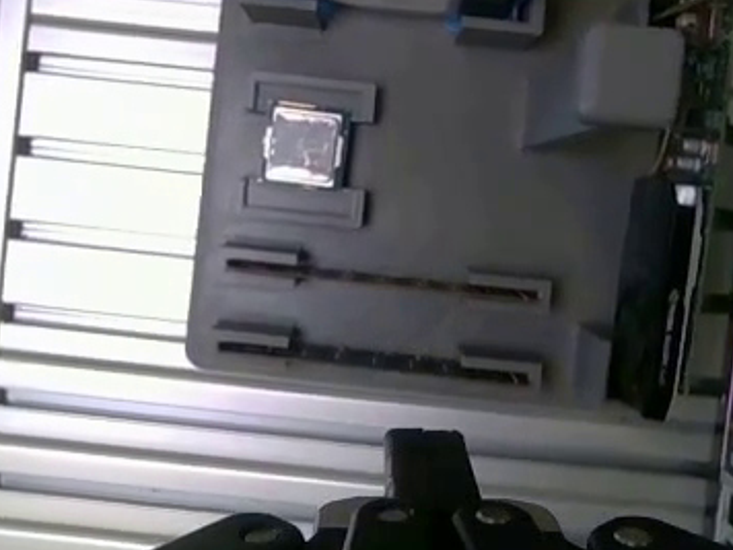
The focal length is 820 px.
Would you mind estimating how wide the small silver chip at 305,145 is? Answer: ~3.6 centimeters
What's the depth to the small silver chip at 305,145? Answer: ~35.8 centimeters
